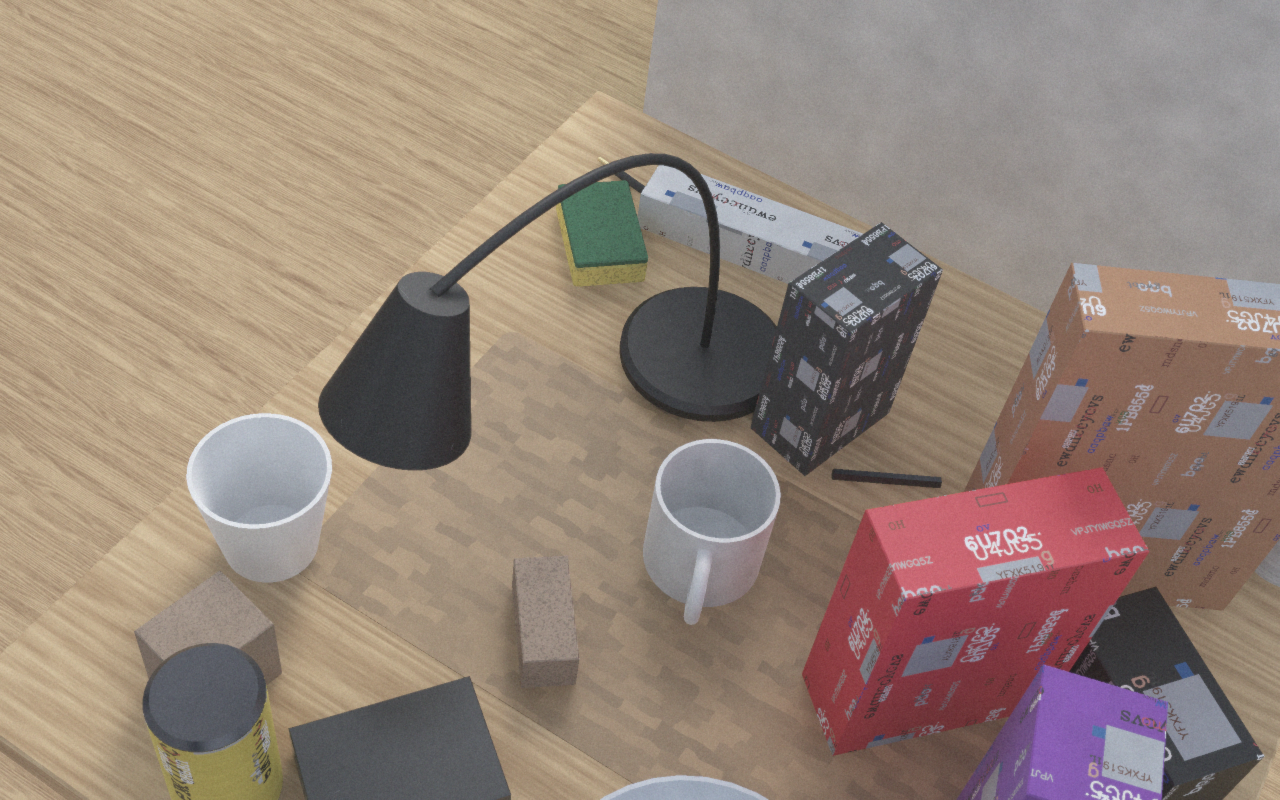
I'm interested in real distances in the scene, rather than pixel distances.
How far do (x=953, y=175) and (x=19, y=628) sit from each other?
137.1 cm

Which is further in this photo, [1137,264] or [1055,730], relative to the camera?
[1137,264]

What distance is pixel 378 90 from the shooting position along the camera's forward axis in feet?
8.967

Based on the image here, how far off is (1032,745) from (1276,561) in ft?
1.279

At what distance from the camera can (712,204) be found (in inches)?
39.80

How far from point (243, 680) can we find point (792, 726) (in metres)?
0.357

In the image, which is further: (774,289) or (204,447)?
(774,289)

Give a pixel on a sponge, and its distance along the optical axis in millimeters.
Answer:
(602, 235), 1209 millimeters

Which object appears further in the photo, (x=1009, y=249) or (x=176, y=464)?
(x=176, y=464)

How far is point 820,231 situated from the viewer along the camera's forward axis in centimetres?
122.3

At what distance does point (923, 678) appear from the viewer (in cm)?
91.8

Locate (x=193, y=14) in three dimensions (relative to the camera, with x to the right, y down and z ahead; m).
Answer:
(-0.827, -0.714, 2.811)

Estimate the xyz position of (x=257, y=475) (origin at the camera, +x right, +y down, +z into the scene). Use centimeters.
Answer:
(-25.9, 5.1, 102.6)

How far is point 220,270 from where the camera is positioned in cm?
242.7

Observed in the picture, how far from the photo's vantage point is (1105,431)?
36.40 inches

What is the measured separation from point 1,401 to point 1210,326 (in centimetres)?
185.6

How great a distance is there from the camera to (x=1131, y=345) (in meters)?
0.862

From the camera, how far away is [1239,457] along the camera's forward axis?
0.939 meters
